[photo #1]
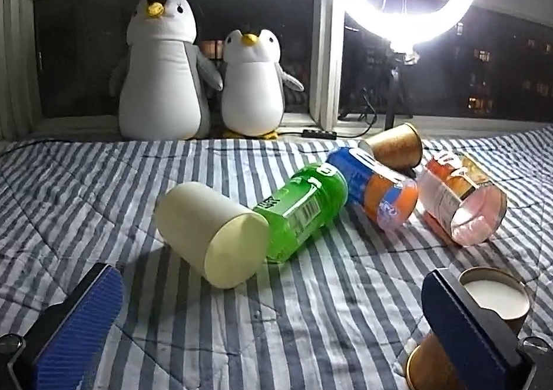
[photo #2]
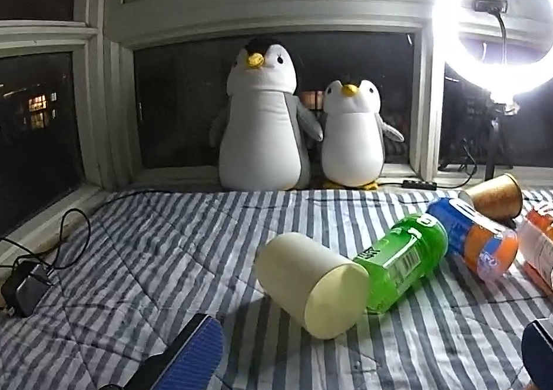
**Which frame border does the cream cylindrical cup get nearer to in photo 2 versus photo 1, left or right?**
right

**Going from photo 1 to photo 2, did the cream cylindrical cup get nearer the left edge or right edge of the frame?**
right edge

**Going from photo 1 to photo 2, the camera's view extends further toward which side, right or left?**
left

